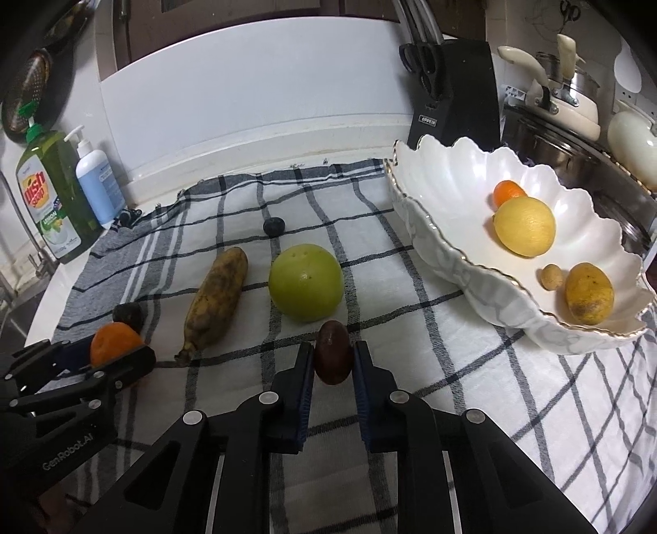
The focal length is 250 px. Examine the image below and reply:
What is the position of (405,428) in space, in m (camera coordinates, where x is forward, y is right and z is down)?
(0.062, 0.021, 0.042)

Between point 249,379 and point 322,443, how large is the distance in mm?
58

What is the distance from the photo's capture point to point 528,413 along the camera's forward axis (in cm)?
10.8

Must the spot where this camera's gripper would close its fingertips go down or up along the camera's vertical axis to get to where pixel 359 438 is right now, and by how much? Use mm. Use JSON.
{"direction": "down", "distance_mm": 46}

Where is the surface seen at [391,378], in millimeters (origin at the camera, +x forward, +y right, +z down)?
(90, 22, 37)

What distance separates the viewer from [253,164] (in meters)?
0.365

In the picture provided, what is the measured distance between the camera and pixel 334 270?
0.501ft

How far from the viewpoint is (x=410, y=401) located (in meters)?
0.073

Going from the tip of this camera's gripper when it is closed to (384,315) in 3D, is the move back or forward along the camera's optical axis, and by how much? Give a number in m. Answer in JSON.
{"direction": "forward", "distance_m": 0.039}

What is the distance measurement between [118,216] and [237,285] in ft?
1.047

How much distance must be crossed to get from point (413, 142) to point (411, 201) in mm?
326

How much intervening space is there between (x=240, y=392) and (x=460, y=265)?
0.142 meters

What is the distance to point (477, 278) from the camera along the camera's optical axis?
0.108 metres

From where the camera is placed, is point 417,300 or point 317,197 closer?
point 417,300

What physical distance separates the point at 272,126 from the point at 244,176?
11.1cm

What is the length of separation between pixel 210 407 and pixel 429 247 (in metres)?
0.161

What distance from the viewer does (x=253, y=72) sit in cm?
26.8

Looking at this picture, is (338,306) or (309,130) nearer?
(338,306)

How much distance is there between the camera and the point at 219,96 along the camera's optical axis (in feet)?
0.916

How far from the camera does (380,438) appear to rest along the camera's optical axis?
6.3 centimetres

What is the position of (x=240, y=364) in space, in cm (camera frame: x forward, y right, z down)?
(14.6, -5.8, 5.2)

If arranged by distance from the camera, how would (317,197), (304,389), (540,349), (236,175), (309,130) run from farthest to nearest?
(309,130) → (236,175) → (317,197) → (540,349) → (304,389)

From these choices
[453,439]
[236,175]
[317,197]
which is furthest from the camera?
[236,175]

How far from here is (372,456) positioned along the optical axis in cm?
10.7

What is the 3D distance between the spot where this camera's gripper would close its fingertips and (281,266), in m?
0.060

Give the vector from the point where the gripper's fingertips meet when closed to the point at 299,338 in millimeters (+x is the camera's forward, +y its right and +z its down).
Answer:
(26, -21, -2)

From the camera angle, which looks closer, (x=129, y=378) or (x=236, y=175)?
(x=129, y=378)
